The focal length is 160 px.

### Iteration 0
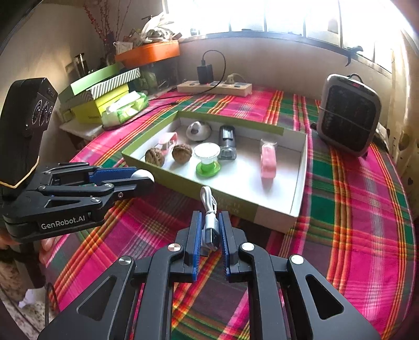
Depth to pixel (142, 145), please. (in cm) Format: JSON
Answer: {"answer_cm": 24.8}
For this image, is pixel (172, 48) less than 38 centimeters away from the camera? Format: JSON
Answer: {"answer": false}

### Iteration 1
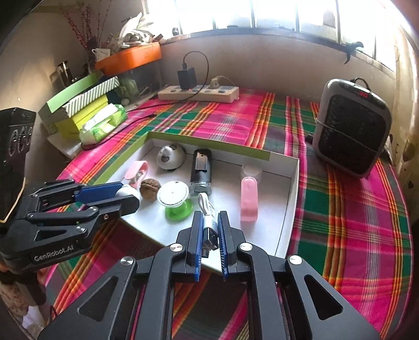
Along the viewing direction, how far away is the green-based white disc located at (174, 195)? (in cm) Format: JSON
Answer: {"answer_cm": 16.3}
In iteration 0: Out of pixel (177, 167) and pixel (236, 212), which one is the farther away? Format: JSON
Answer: {"answer": "pixel (177, 167)"}
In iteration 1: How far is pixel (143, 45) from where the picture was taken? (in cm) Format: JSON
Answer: {"answer_cm": 39.1}
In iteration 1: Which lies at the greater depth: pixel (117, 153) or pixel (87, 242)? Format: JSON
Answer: {"answer": "pixel (117, 153)"}
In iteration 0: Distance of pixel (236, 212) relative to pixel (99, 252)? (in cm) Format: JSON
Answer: {"answer_cm": 17.0}
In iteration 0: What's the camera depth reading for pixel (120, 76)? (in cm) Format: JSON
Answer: {"answer_cm": 39.2}
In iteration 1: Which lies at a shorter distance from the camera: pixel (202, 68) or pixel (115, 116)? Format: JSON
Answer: {"answer": "pixel (115, 116)"}
